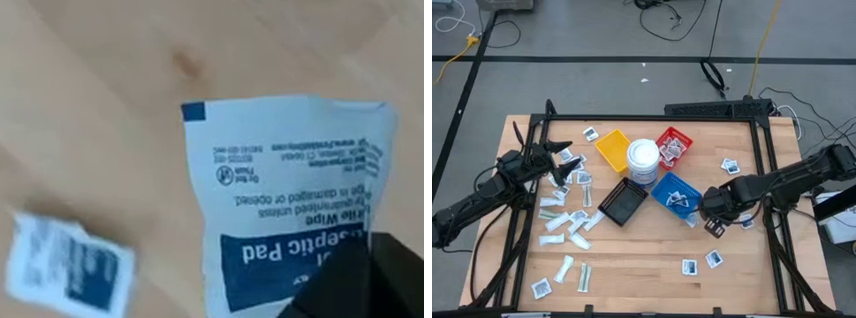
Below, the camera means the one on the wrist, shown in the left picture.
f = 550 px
I'm wondering how far the white wipe packet seen at 282,209 is from pixel 228,178.
Straight line: 1.4 centimeters.

How far into the scene is pixel 228,178, counting from the camera?
I'd say 12.2 centimeters.

Is pixel 192,254 at a shallower depth than the white wipe packet seen at 282,209?
Nope

distance camera pixel 41,1
19.0 centimeters or so.

Please report the distance between the lens and pixel 408,293.
Looks like 7.4 centimeters.

I need to know: is pixel 414,12 nearer the camera than pixel 215,180 is?
Nope

